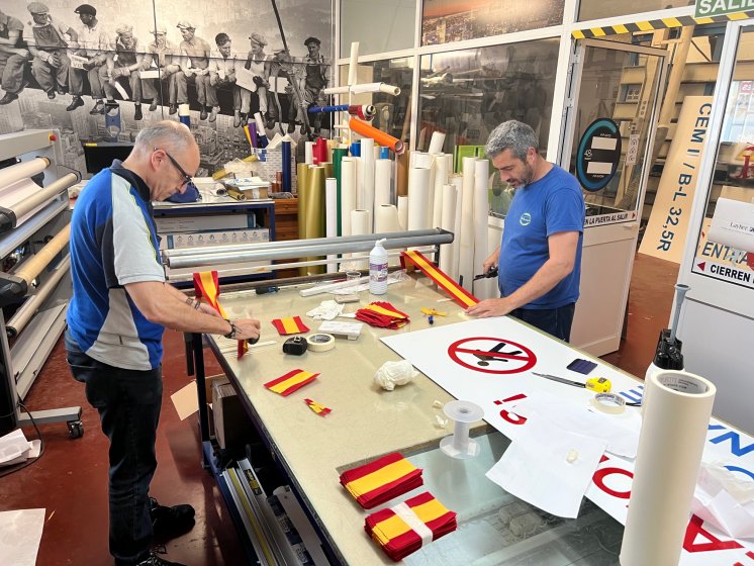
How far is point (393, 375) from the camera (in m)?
1.527
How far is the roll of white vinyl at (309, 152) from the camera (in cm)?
447.7
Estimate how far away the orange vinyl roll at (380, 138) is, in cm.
322.1
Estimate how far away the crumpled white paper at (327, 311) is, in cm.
210.8
